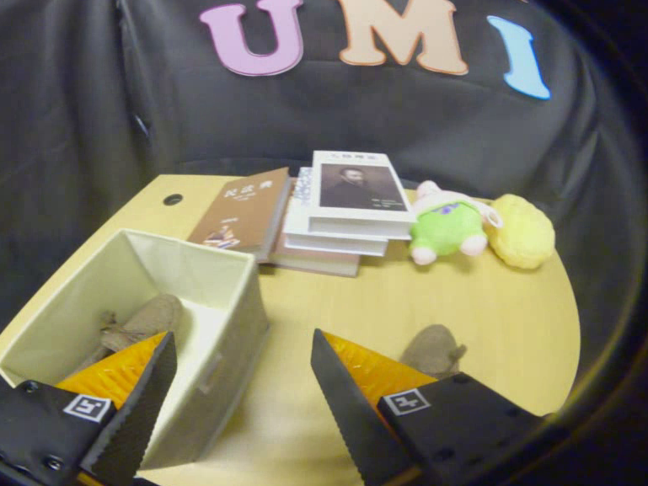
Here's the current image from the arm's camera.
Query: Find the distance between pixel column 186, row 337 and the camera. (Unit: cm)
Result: 33.7 cm
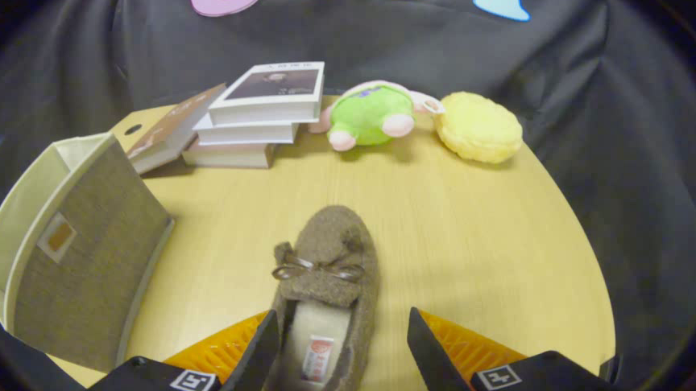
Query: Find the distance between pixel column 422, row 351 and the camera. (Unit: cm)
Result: 10.7 cm
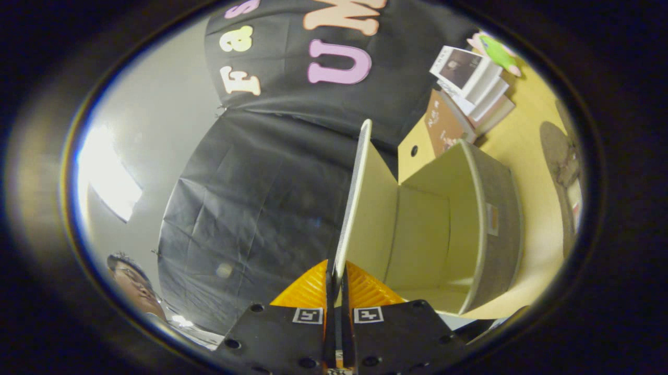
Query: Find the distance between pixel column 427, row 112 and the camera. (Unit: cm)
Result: 51.3 cm
